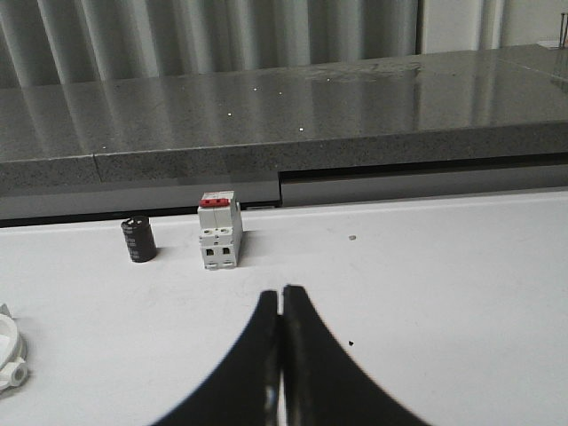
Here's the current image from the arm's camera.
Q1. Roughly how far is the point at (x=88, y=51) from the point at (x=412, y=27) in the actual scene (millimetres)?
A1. approx. 817 mm

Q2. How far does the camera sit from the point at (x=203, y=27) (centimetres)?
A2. approx. 107.7 cm

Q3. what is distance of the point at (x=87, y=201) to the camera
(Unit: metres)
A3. approx. 0.593 m

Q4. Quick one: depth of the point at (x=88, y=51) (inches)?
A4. approx. 44.6 in

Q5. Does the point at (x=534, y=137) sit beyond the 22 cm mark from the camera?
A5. yes

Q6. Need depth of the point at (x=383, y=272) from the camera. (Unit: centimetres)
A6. approx. 44.0 cm

